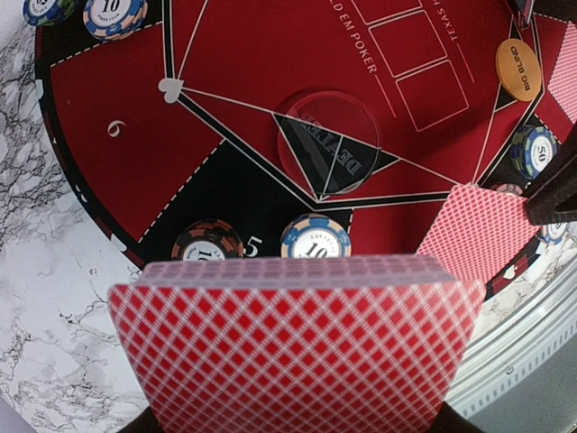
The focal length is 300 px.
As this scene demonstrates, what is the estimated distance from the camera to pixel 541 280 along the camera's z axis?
22.1 cm

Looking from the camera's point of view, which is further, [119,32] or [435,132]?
[435,132]

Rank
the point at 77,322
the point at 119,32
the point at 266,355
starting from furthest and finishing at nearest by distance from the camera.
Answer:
the point at 77,322 > the point at 119,32 > the point at 266,355

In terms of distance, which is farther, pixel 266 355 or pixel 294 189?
pixel 294 189

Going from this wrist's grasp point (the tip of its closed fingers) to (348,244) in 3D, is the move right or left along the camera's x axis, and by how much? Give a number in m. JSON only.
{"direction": "right", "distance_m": 0.030}

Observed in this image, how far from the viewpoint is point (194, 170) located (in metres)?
0.174

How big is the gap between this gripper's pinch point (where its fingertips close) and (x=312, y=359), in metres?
0.056

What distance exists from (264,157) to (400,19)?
0.125m

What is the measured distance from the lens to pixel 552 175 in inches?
4.14

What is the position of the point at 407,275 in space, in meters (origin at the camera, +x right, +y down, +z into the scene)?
(0.019, 0.009, 0.047)

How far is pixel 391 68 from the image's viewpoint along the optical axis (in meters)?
0.164

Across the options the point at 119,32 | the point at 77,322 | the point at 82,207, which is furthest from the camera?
the point at 77,322

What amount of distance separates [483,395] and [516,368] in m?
0.048

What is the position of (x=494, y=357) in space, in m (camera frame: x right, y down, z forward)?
(0.205, 0.138, 0.244)

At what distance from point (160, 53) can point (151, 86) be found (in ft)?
0.069

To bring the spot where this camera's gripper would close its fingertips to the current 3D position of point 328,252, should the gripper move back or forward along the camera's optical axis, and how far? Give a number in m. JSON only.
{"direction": "forward", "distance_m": 0.078}

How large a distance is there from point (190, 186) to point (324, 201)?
81mm

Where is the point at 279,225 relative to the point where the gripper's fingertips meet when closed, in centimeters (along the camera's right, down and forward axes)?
(-1.0, -5.1, 9.3)

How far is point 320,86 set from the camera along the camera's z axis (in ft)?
0.542

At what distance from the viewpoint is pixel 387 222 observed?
19.1 cm

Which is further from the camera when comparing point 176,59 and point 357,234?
point 357,234

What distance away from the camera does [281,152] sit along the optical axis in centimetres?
17.2

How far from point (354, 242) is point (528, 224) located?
10.7cm

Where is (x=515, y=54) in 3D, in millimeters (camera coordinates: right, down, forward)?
(162, -123, 159)

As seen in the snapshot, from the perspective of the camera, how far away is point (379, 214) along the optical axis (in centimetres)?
18.9

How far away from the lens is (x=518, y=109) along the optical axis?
0.175 meters

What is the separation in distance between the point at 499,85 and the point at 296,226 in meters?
0.177
